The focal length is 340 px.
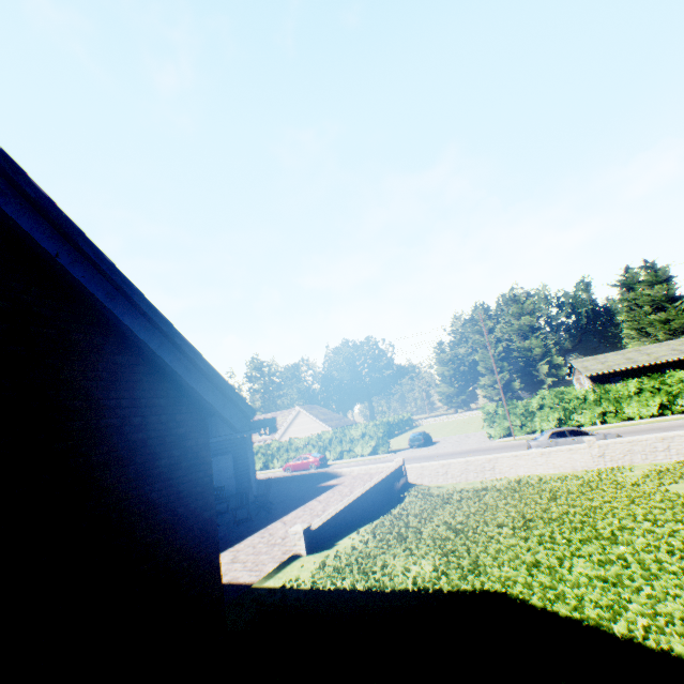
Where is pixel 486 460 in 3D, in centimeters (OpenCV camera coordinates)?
(781, 643, 1851)

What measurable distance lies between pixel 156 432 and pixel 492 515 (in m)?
9.33

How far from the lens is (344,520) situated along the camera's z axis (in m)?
11.0

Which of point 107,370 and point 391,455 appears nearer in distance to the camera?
point 107,370

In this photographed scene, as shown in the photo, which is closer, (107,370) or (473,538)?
(107,370)

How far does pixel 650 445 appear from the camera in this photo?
15802 millimetres

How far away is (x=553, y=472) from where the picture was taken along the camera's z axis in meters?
17.2

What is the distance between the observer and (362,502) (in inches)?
493

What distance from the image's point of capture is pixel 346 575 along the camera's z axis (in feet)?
23.2

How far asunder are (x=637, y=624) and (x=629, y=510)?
4900 millimetres

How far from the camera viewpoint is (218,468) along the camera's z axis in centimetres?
1956

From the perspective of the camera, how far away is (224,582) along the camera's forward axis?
24.8 feet

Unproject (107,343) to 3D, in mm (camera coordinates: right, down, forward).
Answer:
(-2459, 12, 3595)

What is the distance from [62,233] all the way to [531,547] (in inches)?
348

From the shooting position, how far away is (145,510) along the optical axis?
3.51 metres

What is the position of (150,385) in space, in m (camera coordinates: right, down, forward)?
(-2.19, 0.50, 3.91)

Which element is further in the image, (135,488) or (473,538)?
(473,538)

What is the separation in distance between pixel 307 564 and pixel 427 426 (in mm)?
65590

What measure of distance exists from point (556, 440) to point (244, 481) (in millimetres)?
18835

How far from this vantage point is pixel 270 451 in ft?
141

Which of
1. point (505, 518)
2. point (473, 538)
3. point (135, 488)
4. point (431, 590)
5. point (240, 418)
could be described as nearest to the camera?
point (135, 488)

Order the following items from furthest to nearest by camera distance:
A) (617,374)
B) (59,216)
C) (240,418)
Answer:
1. (617,374)
2. (240,418)
3. (59,216)

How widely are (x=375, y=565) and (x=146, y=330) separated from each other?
6.85m
